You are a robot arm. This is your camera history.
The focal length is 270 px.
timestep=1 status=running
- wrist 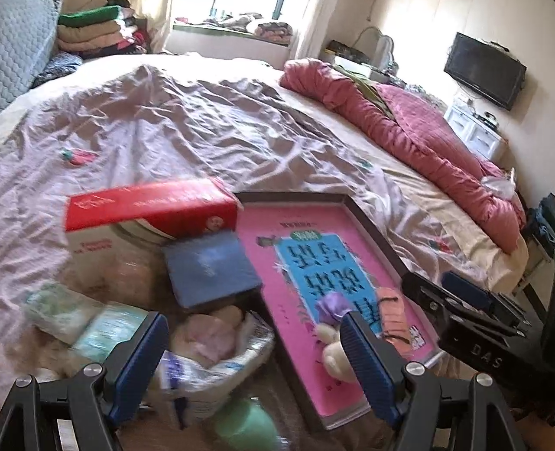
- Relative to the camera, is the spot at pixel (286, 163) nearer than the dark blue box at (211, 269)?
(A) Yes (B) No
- (B)
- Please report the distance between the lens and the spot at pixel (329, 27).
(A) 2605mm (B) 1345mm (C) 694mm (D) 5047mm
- (A)
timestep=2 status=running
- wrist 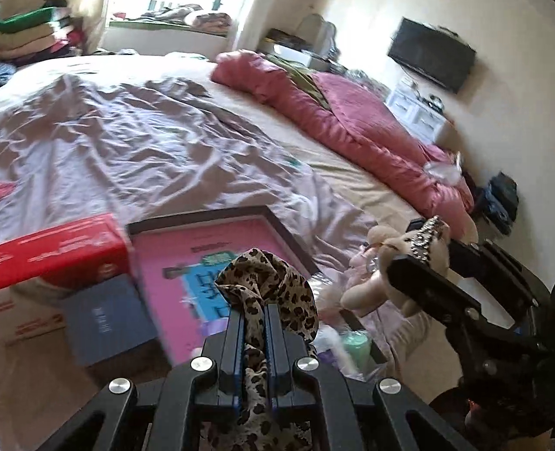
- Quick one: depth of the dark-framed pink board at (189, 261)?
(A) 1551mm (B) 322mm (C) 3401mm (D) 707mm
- (B)
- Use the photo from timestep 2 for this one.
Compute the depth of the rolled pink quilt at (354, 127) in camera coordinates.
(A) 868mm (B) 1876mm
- (A)
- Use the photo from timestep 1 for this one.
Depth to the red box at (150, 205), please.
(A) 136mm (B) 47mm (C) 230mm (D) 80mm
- (C)
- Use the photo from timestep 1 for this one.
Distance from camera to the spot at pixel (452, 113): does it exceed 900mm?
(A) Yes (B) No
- (A)
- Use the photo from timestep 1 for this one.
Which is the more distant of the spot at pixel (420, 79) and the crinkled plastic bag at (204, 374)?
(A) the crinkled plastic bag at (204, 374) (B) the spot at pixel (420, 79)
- (B)
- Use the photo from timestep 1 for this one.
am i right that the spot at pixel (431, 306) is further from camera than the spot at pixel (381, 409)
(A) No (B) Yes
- (B)
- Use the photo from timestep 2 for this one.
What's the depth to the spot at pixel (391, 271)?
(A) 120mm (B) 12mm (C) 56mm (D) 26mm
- (A)
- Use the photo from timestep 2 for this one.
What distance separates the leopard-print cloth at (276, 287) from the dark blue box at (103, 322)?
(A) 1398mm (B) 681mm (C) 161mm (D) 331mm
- (C)
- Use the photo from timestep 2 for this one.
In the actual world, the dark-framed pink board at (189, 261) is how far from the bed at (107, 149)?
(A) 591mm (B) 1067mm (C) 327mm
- (C)
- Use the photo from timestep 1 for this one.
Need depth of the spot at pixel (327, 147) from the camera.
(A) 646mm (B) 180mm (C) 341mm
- (A)
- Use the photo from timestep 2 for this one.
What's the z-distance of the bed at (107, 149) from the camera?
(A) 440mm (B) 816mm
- (A)
